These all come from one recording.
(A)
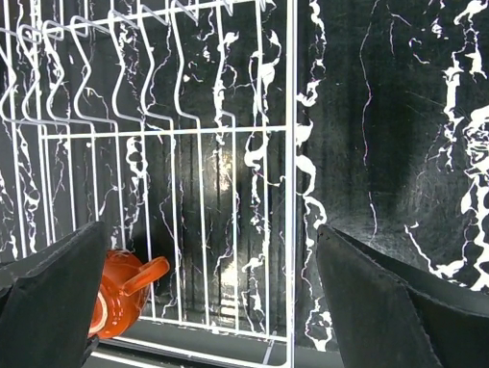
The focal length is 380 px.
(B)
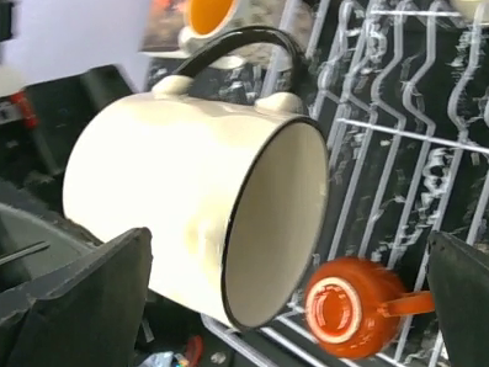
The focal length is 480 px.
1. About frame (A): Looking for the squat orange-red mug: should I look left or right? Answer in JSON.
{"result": "left"}
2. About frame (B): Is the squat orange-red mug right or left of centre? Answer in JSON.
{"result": "right"}
